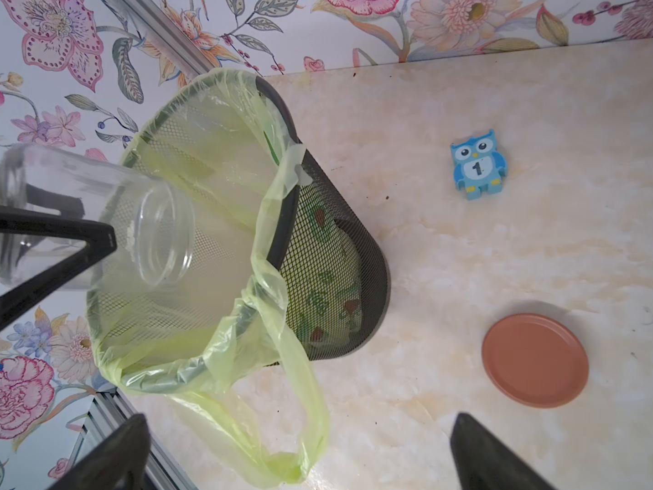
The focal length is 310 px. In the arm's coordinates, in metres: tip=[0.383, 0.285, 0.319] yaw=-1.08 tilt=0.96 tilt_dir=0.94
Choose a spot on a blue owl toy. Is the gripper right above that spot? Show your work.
Blue owl toy: pixel (480, 164)
Where the gripper would land: (445, 403)
Error right in the image ~ 0.080 m
Error up in the image ~ 0.244 m
Image right, in the arm's axes = (cos(yaw), sin(yaw)) = (cos(-1.08), sin(-1.08)) = (0.471, -0.882)
Image up, in the arm's axes = (-sin(yaw), cos(yaw)) = (0.882, 0.471)
Move = error right * image right + error up * image up = 0.080 * (0.471, -0.882) + 0.244 * (0.882, 0.471) = (0.253, 0.044) m
Goal = tip + move = (0.383, 0.285) + (0.253, 0.044) = (0.636, 0.329) m
Length of the move = sqrt(0.253**2 + 0.044**2) = 0.257 m
Lined up (within 0.02 m)? 0.257 >= 0.02, so no
